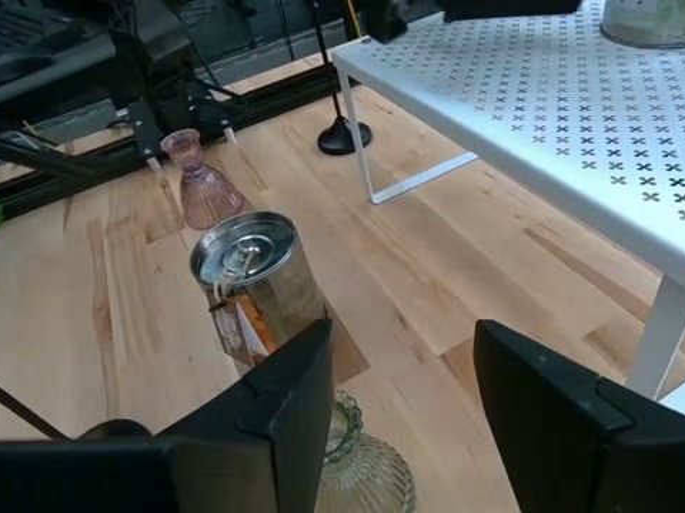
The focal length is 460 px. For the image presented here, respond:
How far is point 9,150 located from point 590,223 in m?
0.65

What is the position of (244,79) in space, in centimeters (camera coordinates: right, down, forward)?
(-16.7, -30.6, 80.4)

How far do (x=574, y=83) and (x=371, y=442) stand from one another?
0.800ft

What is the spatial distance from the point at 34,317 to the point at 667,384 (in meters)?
0.53

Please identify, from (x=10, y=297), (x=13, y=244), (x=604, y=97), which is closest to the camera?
(x=604, y=97)

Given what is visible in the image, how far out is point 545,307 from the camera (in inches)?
13.42

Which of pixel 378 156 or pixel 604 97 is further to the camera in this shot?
pixel 378 156

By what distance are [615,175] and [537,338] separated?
15.9cm

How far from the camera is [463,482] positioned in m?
0.26

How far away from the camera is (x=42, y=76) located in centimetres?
84.1

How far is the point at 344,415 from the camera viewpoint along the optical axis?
0.22m

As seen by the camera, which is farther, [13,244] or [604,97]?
[13,244]

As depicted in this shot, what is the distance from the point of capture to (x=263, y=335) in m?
0.32

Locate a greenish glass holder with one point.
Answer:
(363, 468)

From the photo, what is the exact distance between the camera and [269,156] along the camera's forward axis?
59.9 cm

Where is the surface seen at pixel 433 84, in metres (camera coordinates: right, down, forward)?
(0.060, -0.113, 0.300)

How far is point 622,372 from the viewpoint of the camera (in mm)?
290

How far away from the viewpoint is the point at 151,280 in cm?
46.2
